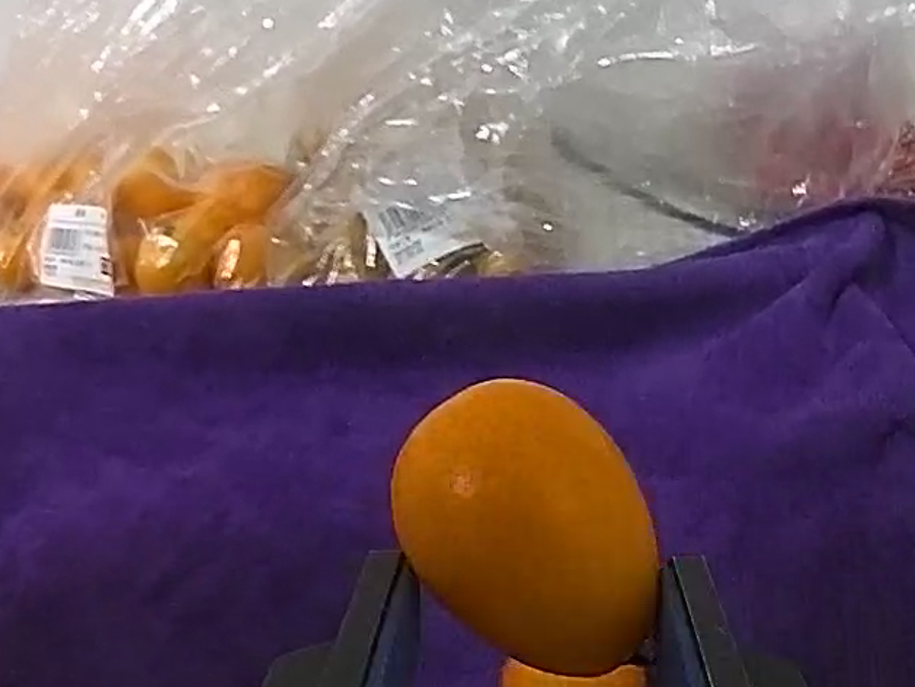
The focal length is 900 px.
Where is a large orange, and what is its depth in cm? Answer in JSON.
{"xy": [515, 507], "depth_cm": 10.5}
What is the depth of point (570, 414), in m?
0.12
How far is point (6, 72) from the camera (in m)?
0.34
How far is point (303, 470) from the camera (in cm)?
27.0
